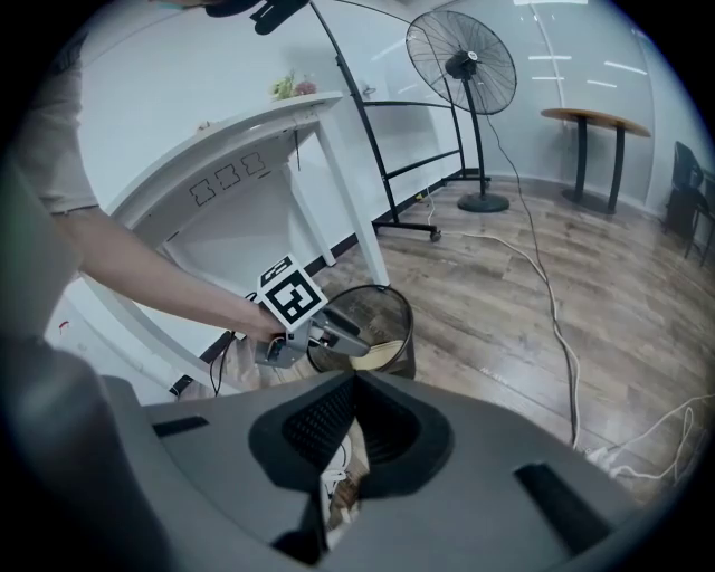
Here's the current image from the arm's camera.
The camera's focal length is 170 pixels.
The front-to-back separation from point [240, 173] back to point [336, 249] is 75 centimeters.
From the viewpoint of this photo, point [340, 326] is 31 centimeters away.
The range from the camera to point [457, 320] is 54 centimeters.
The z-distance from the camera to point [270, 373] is 63 centimeters.
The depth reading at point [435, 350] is 49 centimeters.
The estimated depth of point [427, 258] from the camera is 84 centimeters.
